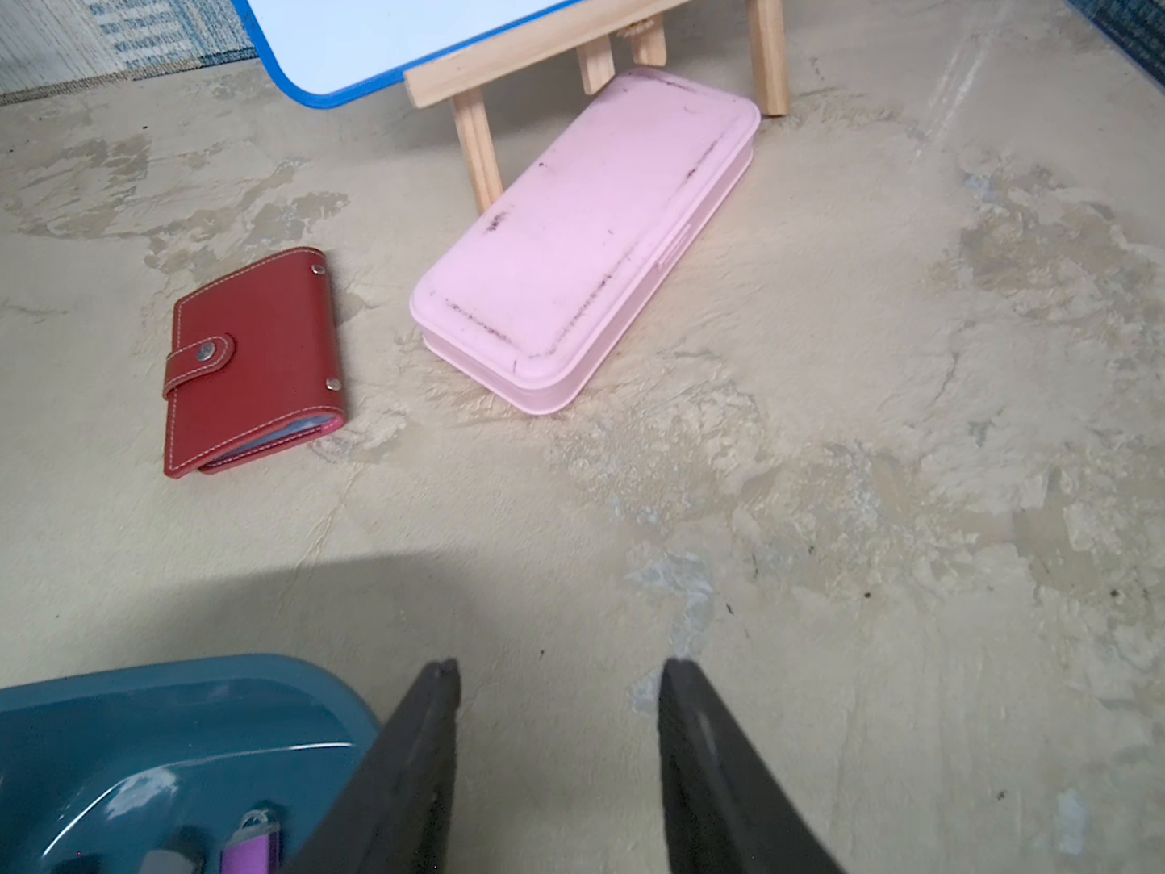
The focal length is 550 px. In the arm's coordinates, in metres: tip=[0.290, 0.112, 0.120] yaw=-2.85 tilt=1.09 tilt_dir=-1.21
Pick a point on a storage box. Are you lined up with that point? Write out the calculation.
Storage box: at (527, 303)
Spot straight below the gripper: (601, 747)
Error right in the image ≈ -0.025 m
Error up in the image ≈ 0.154 m
Image right, in the arm's axes = (cos(yaw), sin(yaw)) = (cos(-2.85), sin(-2.85)) = (-0.958, -0.287)
Image up, in the arm's axes = (-sin(yaw), cos(yaw)) = (0.287, -0.958)
Move = error right * image right + error up * image up = -0.025 * (-0.958, -0.287) + 0.154 * (0.287, -0.958) = (0.068, -0.140) m
Goal = tip + move = (0.290, 0.112) + (0.068, -0.140) = (0.358, -0.028) m
Distance to move = sqrt(0.068^2 + (-0.140)^2) = 0.156 m
Lined up (within 0.02 m)? 0.156 >= 0.02, so no
